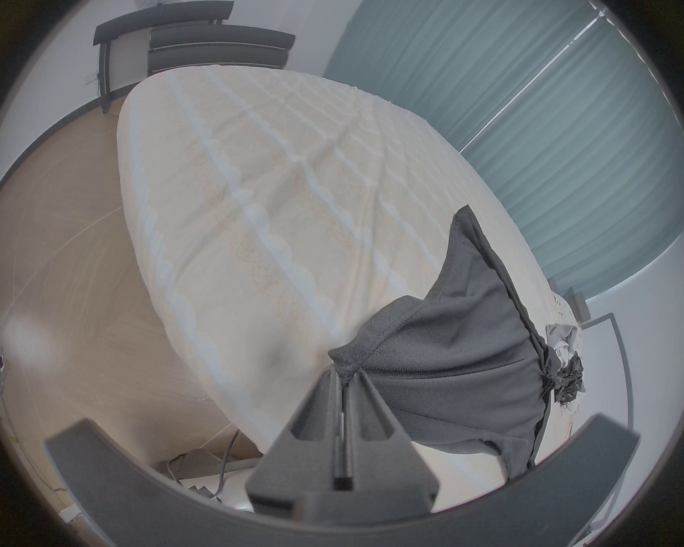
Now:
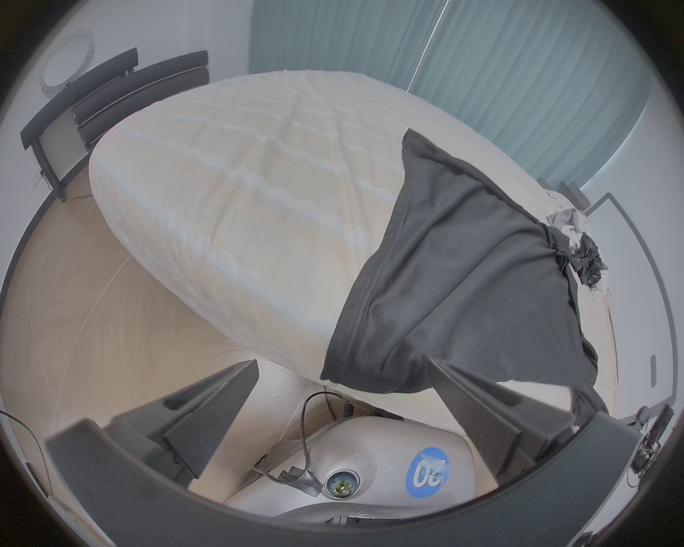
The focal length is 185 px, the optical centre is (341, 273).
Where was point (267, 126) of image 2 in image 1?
[306, 144]
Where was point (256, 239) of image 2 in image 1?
[226, 299]
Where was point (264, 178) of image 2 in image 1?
[269, 215]
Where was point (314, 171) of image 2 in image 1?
[331, 226]
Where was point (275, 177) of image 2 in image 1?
[282, 218]
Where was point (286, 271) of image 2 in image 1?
[246, 356]
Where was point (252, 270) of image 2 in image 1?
[209, 337]
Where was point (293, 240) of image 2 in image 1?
[268, 319]
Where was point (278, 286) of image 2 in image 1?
[231, 370]
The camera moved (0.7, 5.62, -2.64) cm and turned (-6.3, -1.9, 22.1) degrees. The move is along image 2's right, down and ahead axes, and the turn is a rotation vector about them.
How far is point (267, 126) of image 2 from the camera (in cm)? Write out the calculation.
Match in image 1: (306, 144)
Lens distortion: too large to triangulate
Estimated depth ≈ 20.6 cm
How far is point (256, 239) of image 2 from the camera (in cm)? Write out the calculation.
Match in image 1: (226, 299)
Lens distortion: too large to triangulate
Estimated depth ≈ 13.2 cm
